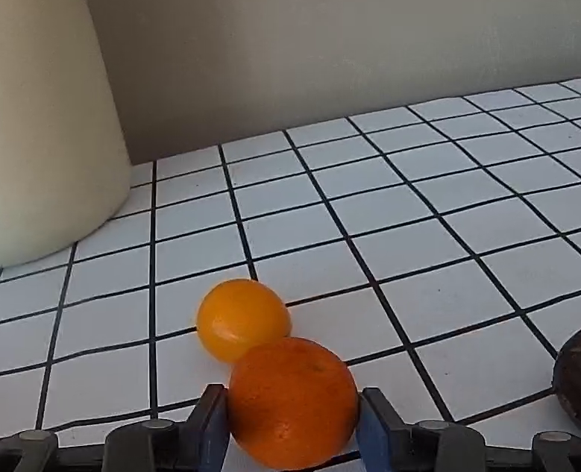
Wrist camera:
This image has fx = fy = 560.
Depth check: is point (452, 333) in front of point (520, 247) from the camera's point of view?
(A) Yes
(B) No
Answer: A
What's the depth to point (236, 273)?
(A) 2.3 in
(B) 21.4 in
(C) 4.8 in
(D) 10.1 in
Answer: D
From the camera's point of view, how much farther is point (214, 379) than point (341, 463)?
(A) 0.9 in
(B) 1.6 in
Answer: B
